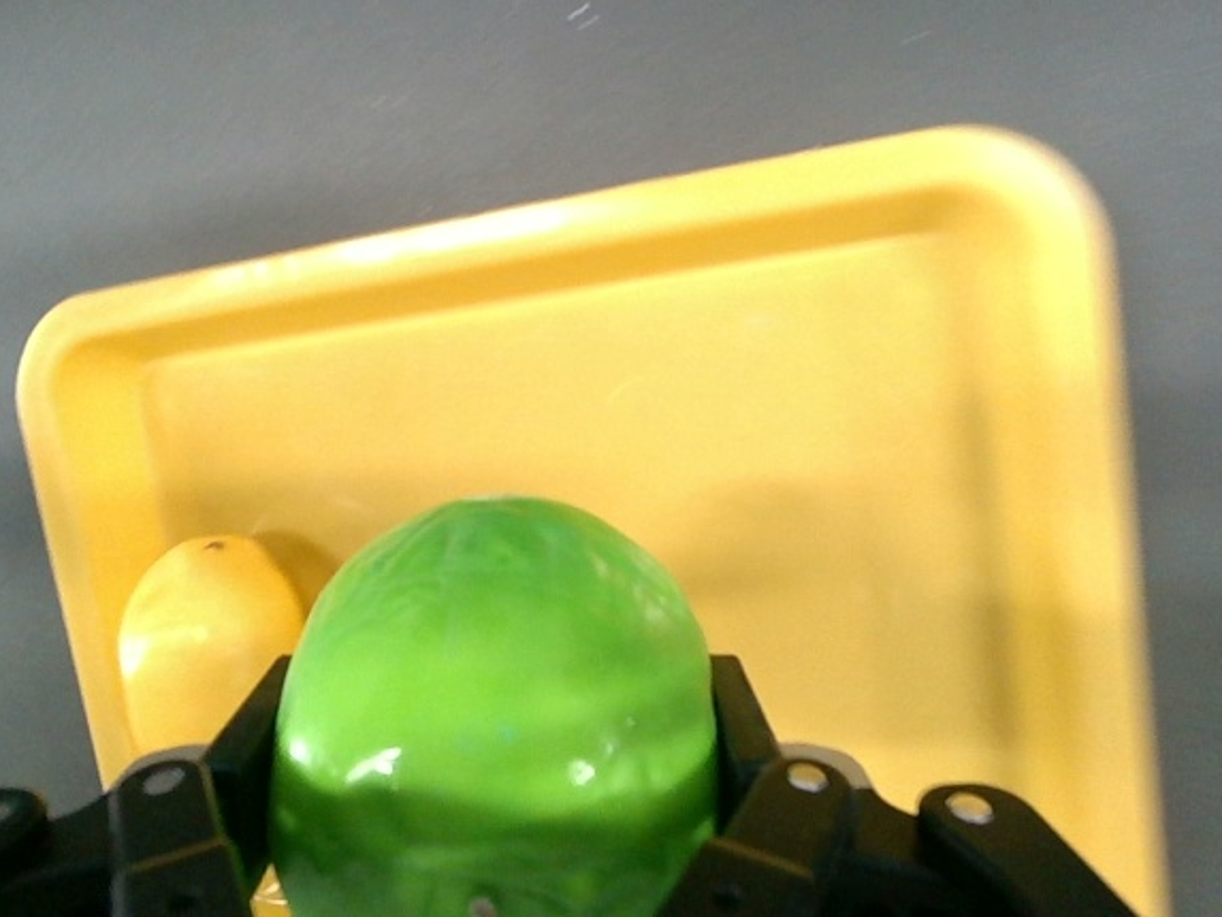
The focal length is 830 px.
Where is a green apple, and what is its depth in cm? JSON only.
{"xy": [493, 736], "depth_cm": 10.3}
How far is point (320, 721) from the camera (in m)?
0.109
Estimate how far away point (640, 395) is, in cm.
25.7
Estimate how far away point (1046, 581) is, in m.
0.217
